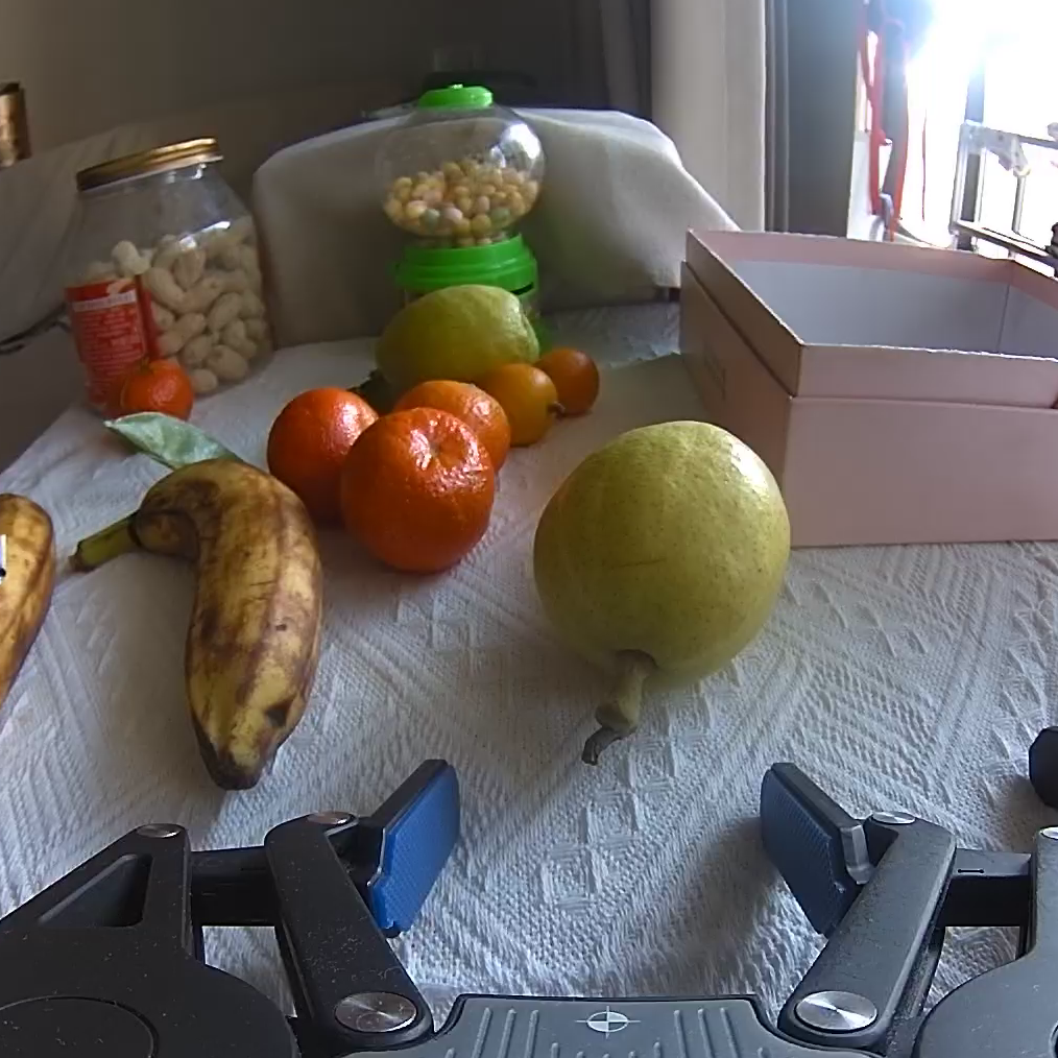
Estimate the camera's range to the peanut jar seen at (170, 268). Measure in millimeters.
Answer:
341 mm or so.
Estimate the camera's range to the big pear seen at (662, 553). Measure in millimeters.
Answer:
164 mm or so.
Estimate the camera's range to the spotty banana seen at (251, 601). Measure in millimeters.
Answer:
176 mm or so.
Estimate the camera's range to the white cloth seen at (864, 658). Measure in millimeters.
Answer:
204 mm or so.
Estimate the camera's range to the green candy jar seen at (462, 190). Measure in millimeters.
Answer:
348 mm or so.
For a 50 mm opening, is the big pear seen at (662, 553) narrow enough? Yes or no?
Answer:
no
